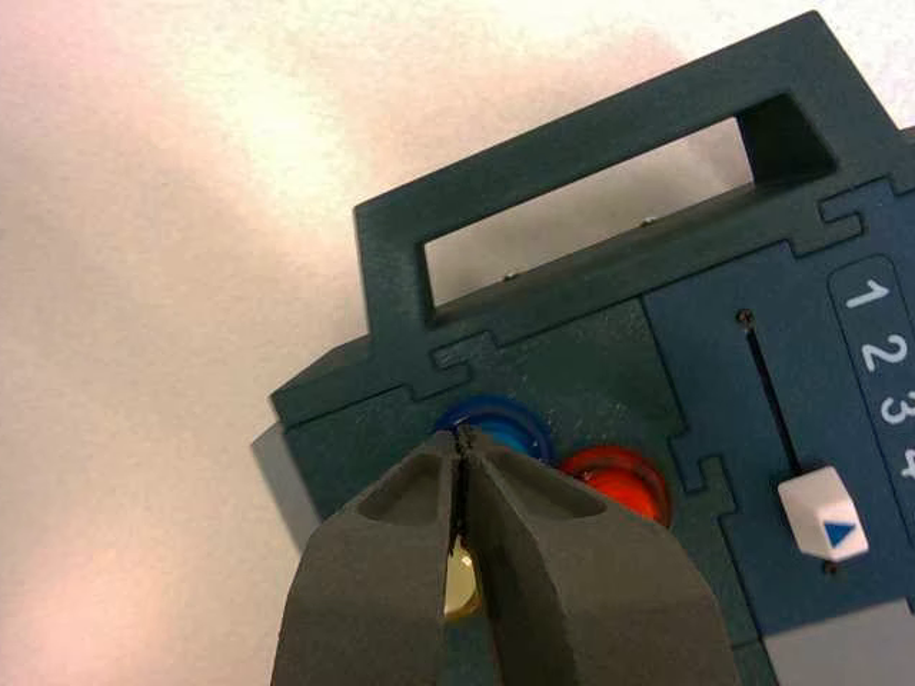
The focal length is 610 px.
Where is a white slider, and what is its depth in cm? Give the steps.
Pixel: (824, 512)
Edges: (807, 474), (839, 562)
Span in pixels = sqrt((839 - 807)^2 + (562 - 474)^2) = 94 px
Real span ≈ 2.1 cm
Distance = focal length * real span / span in pixels = 610 * 2.1 / 94 = 13.6 cm
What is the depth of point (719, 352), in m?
0.152
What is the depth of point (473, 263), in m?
0.241
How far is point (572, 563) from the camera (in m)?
0.076
